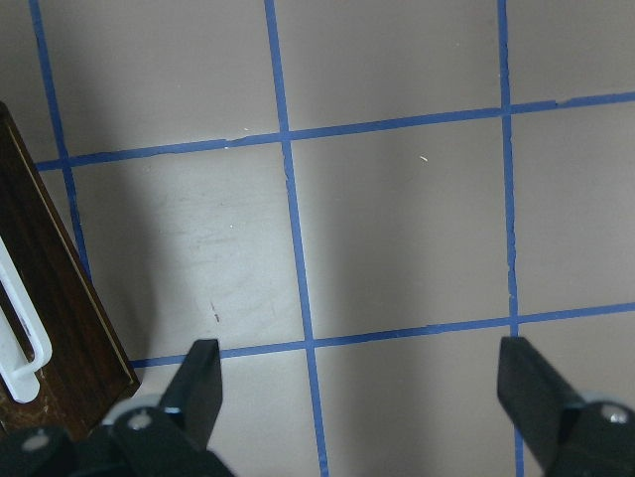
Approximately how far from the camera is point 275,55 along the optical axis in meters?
0.48

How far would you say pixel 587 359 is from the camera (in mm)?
545

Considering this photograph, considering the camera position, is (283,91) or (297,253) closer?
(283,91)

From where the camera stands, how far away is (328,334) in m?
0.53

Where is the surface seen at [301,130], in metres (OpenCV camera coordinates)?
(-0.026, -0.112, 0.490)

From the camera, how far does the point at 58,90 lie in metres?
0.48

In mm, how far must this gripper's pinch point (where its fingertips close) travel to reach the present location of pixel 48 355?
309

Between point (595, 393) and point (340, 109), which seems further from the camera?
point (595, 393)

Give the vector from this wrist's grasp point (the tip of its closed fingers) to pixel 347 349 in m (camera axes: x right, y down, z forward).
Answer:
(0.014, 0.091, 0.376)

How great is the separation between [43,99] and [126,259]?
0.18 m

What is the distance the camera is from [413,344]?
536 millimetres

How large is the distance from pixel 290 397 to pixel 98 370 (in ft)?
0.69

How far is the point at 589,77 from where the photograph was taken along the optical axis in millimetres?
487

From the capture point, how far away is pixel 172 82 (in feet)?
1.57

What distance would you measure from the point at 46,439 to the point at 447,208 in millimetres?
462

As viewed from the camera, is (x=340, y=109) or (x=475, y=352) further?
(x=475, y=352)

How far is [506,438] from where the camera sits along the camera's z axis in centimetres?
56.0

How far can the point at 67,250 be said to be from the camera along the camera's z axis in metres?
0.49

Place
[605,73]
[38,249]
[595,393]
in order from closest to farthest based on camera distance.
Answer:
[38,249] → [605,73] → [595,393]

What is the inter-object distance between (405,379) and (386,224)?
0.18m

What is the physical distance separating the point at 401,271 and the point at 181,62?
1.056 feet

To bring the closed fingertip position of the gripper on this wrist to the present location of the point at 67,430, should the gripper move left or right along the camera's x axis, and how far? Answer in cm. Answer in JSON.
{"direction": "left", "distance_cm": 23.0}

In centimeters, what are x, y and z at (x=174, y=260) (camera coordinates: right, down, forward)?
(-16.7, 2.6, 51.2)

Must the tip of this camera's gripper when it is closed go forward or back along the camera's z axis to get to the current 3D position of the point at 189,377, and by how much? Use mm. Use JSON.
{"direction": "back", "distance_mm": 37}

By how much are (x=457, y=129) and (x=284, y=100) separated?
186 mm

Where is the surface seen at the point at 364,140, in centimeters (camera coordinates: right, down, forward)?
(4.1, -10.2, 49.4)

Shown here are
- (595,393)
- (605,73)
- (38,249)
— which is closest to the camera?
(38,249)
